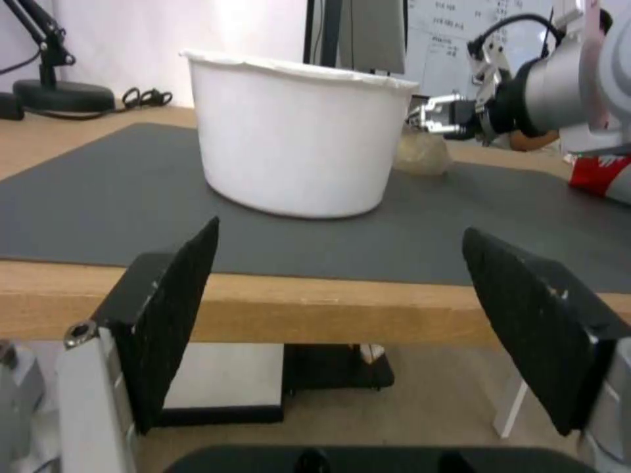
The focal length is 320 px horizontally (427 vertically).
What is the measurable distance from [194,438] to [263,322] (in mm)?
985

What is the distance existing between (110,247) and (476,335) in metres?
0.265

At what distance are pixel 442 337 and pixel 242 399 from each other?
0.970m

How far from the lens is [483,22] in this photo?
283.9 centimetres

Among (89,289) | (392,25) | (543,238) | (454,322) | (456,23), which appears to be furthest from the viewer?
(456,23)

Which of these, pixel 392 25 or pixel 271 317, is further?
pixel 392 25

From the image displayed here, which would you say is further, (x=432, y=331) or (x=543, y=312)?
(x=432, y=331)

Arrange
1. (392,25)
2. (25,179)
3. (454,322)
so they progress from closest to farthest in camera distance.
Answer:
1. (454,322)
2. (25,179)
3. (392,25)

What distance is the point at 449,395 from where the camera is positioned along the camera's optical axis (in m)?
1.292

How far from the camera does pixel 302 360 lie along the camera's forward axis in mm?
1249

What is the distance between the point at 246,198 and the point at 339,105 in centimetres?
10.1

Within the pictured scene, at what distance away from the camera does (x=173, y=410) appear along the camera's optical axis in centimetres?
103.0

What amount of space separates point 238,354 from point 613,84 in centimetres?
97.5

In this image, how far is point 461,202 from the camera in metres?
0.406

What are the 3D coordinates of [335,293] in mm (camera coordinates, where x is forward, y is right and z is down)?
(215, 14, 28)

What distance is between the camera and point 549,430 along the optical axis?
48.12 inches

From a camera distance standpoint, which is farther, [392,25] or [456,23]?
[456,23]

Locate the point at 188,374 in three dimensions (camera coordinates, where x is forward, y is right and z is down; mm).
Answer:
(1017, -405, 327)

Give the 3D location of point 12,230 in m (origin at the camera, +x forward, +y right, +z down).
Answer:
(0.215, -0.207, -0.004)

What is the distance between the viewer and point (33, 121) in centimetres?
45.7

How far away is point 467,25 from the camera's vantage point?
284.6cm

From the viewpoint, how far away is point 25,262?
0.195 metres
